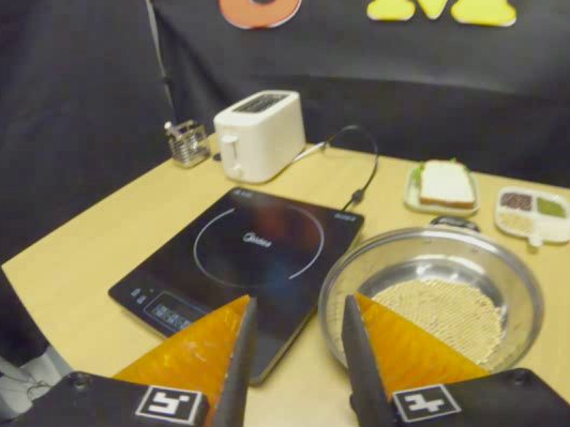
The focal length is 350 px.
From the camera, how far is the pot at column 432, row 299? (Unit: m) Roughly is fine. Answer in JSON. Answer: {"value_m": 0.44}
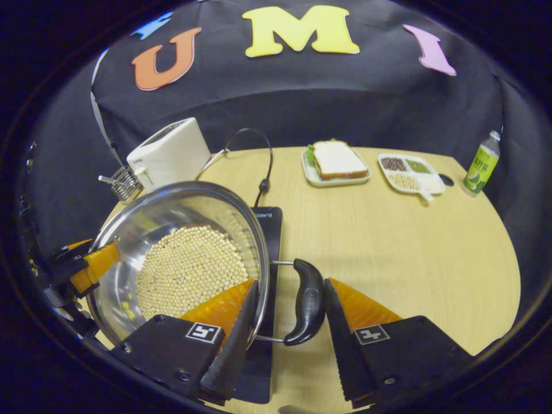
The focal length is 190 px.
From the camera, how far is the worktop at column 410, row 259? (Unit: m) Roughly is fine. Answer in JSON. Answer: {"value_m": 0.23}
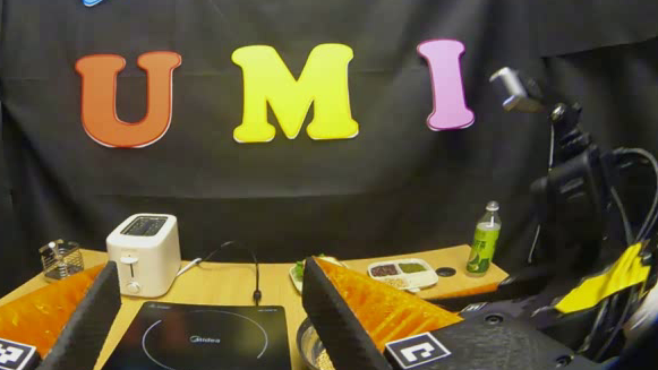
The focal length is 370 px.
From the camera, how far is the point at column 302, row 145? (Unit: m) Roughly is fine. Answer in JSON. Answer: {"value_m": 0.94}
